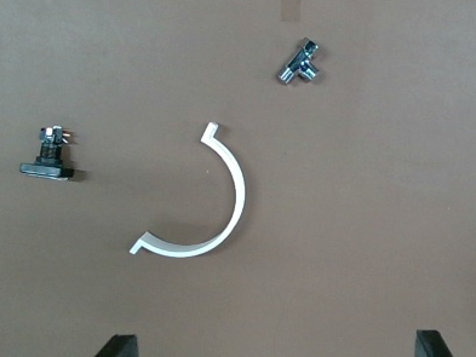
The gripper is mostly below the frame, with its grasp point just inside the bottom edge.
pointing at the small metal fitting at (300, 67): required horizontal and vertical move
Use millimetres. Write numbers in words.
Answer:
right by zero millimetres, then up by one hundred forty-five millimetres
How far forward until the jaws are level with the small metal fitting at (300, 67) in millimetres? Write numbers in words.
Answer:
four hundred twelve millimetres
